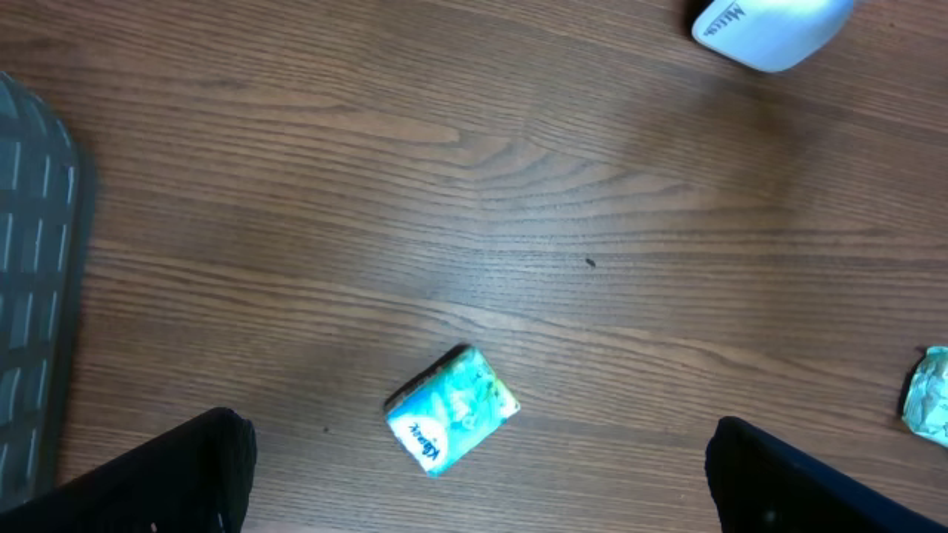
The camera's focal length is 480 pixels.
Operator: tool tip to the white barcode scanner at 765,31, in tool frame
Answer in mm. A rough figure will do. Leave out the unit. Use signs: + is left and up and forward.
Robot: -208, +74, +313
Operator: Is the teal tissue pack at 452,409 less than 500 mm from where the fingers end?
Robot: yes
